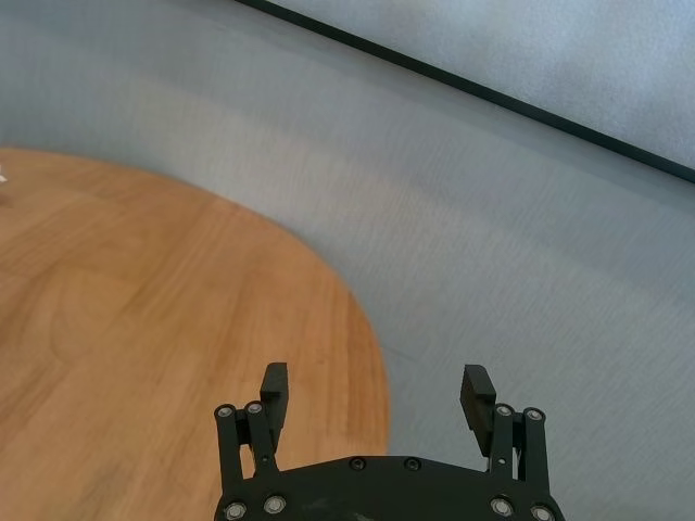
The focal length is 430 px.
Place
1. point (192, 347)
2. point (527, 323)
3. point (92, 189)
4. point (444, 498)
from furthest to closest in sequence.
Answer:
1. point (527, 323)
2. point (92, 189)
3. point (192, 347)
4. point (444, 498)

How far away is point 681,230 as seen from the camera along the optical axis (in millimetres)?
461

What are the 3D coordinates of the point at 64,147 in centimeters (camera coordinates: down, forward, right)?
(-17.3, 63.1, -42.1)

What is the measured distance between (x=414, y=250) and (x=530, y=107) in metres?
0.211

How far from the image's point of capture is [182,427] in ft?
0.916

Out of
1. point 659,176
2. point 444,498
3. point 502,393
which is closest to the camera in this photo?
point 444,498

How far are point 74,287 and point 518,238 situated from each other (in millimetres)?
463

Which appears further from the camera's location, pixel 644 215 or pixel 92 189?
pixel 92 189

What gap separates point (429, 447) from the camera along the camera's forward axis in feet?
2.219

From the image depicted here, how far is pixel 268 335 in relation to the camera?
0.383 m

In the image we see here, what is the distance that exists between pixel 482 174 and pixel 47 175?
0.503m

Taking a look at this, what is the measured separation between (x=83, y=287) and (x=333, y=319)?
22.6 centimetres

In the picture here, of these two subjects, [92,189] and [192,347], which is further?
[92,189]

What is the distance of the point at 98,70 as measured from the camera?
1.866 ft

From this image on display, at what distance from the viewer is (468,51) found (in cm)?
43.1

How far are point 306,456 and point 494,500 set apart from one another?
0.216 metres

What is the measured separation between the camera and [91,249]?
405 mm

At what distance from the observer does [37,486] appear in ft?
0.730

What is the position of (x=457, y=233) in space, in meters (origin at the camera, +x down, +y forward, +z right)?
(-0.036, 0.530, 0.136)

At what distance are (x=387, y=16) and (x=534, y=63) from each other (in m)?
0.156

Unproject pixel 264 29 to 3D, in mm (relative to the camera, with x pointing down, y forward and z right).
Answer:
(-271, 494, -96)

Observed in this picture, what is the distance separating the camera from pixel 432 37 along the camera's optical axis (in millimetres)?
435

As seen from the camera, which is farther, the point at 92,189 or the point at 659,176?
the point at 92,189
